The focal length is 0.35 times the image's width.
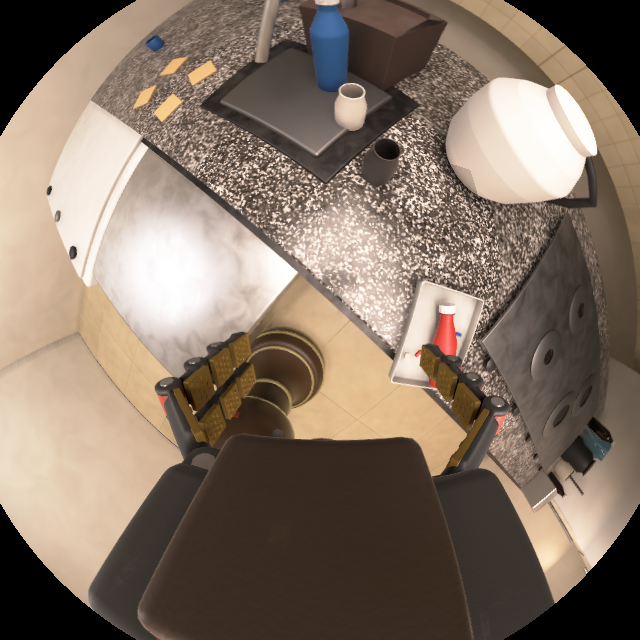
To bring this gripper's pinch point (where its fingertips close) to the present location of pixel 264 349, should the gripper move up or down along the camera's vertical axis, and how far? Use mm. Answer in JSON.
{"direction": "down", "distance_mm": 137}

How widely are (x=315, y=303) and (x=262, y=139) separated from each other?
3.416 feet

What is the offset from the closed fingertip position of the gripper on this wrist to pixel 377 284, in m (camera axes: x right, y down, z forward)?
(0.099, -0.097, 0.251)

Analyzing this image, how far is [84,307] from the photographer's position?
59.75 inches

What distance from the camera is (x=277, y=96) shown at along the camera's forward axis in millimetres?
300

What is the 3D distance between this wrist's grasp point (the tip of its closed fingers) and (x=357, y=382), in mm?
1388

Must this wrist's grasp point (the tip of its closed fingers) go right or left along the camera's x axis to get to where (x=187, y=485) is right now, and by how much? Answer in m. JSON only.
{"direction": "left", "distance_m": 0.044}

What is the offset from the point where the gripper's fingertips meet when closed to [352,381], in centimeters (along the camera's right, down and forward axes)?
(21.1, 39.3, 130.6)

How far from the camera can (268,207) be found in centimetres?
38.9

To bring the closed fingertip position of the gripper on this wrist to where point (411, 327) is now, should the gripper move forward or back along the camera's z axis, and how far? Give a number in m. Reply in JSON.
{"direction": "forward", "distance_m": 0.266}

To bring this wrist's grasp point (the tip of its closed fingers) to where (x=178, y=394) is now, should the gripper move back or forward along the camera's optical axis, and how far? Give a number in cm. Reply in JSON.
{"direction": "back", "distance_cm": 8.5}

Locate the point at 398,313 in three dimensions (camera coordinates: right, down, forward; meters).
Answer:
(0.158, -0.013, 0.429)

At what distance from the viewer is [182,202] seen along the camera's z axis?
1.402 feet

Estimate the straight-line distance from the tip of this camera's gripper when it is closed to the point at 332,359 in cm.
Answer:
129.3

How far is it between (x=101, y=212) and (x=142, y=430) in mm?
2378

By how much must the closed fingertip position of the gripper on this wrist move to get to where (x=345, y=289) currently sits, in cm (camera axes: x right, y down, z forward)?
(3.7, -8.7, 25.8)

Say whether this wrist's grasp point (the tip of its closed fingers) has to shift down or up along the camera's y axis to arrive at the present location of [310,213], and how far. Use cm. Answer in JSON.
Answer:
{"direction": "up", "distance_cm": 23.1}

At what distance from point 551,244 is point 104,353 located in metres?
3.344

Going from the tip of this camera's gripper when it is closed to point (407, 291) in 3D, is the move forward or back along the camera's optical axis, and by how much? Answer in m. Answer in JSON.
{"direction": "forward", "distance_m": 0.250}

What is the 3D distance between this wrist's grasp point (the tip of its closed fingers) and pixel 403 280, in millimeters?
307
